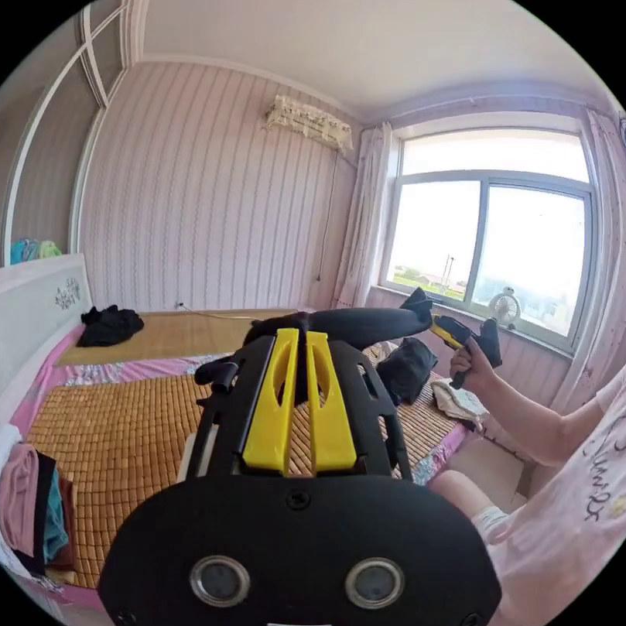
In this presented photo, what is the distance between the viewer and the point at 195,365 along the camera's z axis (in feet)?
3.360

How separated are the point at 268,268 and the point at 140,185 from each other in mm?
1535

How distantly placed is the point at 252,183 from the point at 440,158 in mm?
2112

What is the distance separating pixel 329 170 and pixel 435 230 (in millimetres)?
1401

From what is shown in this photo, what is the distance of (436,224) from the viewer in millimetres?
2017

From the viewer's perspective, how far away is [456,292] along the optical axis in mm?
1855

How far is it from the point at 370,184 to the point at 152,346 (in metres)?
2.714

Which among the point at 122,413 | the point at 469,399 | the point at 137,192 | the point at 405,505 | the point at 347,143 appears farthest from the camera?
the point at 347,143

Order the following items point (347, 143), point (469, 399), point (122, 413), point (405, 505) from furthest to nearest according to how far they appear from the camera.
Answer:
1. point (347, 143)
2. point (469, 399)
3. point (122, 413)
4. point (405, 505)

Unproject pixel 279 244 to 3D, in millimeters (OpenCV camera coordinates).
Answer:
(-357, -740, 2289)

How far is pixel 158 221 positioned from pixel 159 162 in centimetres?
55.9

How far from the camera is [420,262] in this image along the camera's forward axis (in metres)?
2.187

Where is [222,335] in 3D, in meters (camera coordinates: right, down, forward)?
(-0.652, 0.156, 1.480)

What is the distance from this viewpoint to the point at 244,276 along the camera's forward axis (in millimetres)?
2176

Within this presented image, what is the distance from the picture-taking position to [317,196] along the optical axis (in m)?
2.344

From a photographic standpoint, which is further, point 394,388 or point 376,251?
point 376,251

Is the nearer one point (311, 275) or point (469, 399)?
point (469, 399)

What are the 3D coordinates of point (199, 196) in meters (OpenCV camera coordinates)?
(-1.036, -1.087, 1.695)

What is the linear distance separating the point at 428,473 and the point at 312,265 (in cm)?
233.5

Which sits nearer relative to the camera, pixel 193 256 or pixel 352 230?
pixel 193 256

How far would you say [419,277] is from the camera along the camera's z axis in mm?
2204

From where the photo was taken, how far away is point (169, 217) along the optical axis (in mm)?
1603

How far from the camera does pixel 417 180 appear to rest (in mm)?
2152
